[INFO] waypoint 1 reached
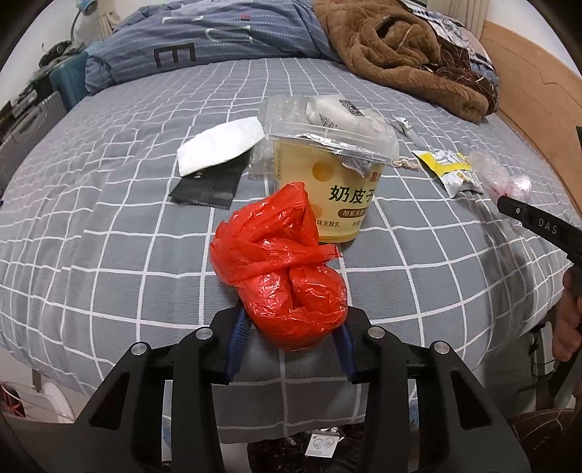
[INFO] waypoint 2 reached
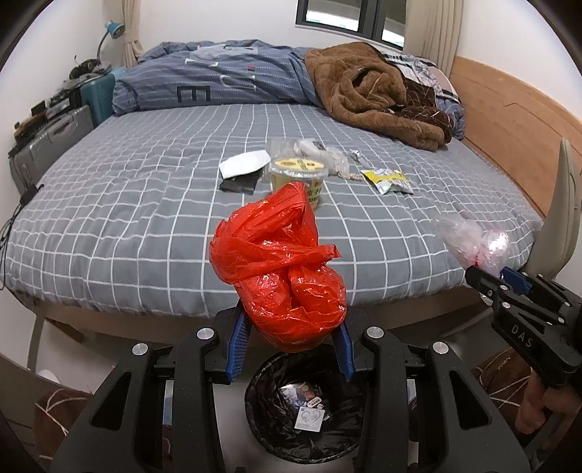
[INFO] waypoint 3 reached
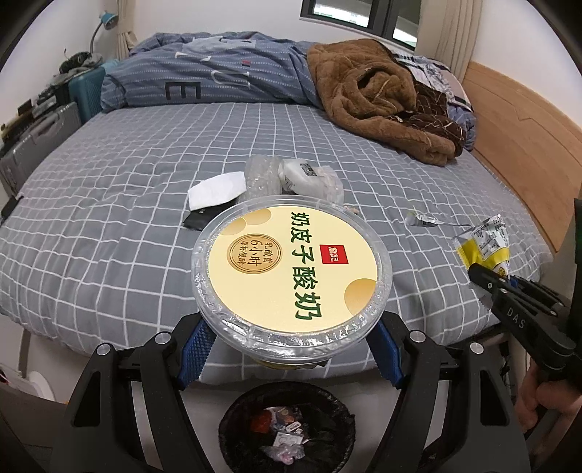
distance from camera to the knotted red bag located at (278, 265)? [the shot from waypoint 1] 86 mm.
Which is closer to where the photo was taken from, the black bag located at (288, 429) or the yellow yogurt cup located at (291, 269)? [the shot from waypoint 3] The yellow yogurt cup.
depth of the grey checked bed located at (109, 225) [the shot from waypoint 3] 270 mm.
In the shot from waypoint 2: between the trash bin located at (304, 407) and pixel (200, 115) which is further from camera Pixel (200, 115).
